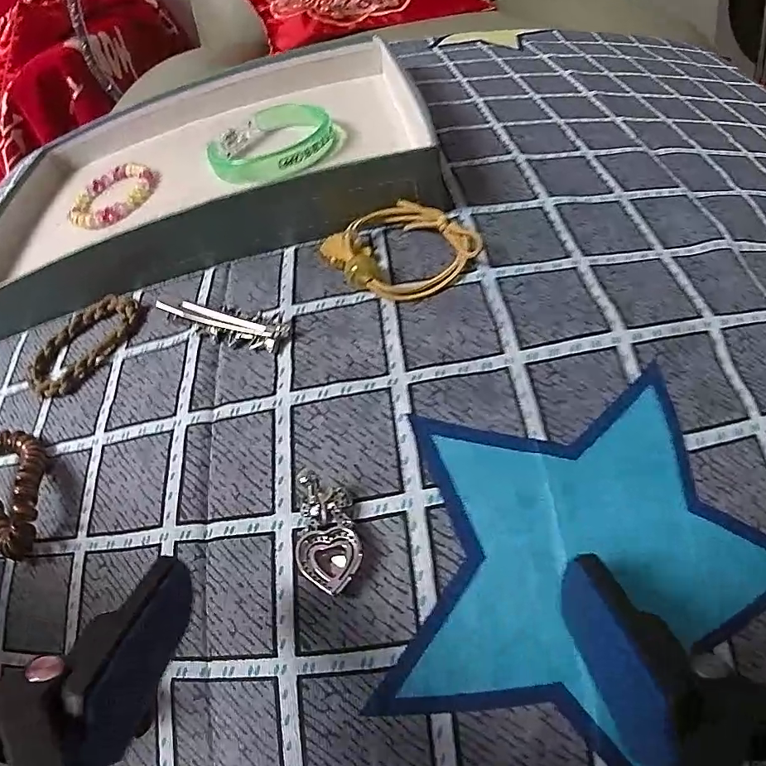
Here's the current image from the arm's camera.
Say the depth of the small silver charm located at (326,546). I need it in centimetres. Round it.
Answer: 14 cm.
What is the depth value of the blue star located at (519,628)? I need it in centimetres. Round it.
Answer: 12 cm.
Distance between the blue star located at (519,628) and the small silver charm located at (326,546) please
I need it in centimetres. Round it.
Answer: 6 cm.
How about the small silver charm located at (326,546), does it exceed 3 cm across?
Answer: No.
